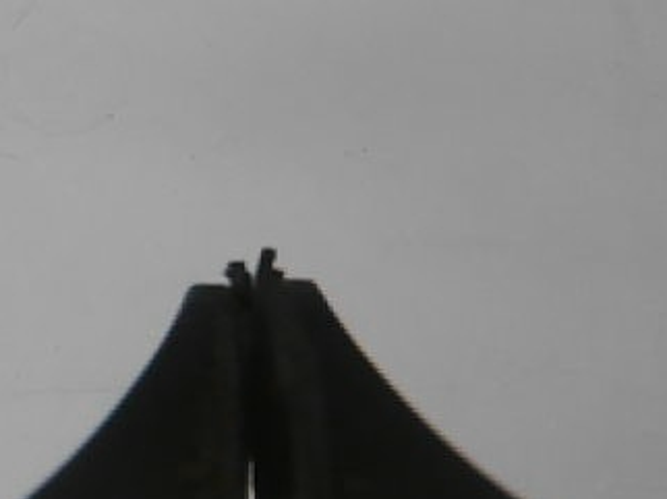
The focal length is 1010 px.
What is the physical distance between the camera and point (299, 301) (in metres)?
0.117

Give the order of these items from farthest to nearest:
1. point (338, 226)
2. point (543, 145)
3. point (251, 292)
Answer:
point (543, 145) → point (338, 226) → point (251, 292)

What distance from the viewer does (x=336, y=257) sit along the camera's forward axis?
1.163 feet

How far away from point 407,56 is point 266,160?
0.074 m

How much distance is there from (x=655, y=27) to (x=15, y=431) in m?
0.289

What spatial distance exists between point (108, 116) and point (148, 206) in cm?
4.0

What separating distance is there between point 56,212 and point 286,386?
26.7cm

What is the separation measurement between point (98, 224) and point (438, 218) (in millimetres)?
120

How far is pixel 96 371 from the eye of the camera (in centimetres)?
32.6

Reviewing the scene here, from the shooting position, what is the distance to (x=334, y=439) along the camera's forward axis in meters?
0.087

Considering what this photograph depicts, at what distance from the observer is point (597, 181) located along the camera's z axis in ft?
1.252

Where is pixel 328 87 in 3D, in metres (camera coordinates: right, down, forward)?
(-0.002, -0.061, 0.385)

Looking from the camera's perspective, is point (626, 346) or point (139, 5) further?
point (139, 5)

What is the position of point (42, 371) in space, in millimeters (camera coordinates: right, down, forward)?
(-92, 39, 323)

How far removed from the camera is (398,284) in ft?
1.158

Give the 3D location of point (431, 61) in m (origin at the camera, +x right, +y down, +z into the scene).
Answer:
(0.039, -0.074, 0.397)

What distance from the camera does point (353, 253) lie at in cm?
35.6

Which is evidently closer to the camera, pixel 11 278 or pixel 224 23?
pixel 11 278

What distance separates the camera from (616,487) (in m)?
0.333

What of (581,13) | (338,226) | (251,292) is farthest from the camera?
(581,13)

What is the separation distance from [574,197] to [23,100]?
8.05 inches

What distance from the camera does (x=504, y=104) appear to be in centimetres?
39.1

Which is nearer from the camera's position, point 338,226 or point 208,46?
point 338,226
